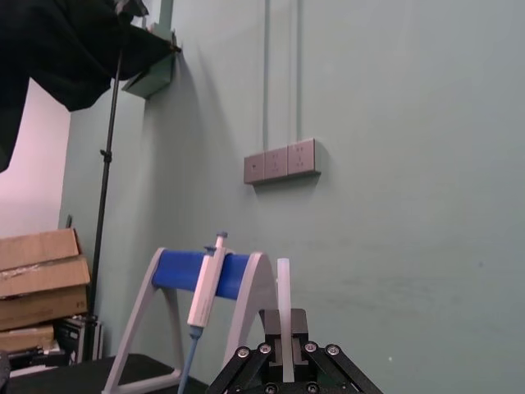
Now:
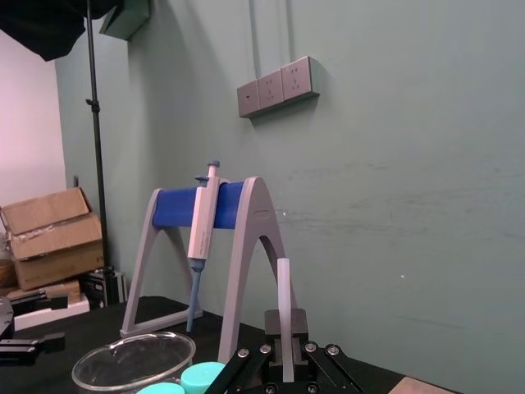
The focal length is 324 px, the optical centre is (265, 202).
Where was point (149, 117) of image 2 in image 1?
[155, 170]
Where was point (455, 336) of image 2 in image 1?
out of view
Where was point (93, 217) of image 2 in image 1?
[82, 260]
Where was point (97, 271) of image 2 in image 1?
[75, 317]
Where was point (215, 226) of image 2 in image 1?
[216, 295]
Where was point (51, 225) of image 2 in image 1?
[37, 264]
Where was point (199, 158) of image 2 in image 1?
[201, 219]
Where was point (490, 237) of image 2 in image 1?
[476, 328]
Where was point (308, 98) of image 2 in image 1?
[310, 175]
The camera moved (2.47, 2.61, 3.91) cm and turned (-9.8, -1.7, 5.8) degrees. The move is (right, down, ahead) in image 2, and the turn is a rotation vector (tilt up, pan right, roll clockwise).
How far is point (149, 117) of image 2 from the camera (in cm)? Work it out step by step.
Match in image 1: (155, 170)
Lens distortion: small
With the camera's turn undone = (155, 170) rotated by (9.8, 1.7, -5.8) degrees = (157, 124)
Parallax in x = 157 - 149 = 8 px, too small to triangulate
Depth ≈ 141.8 cm
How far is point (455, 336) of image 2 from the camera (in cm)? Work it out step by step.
Match in image 1: out of view, so can't triangulate
Depth ≈ 61.7 cm
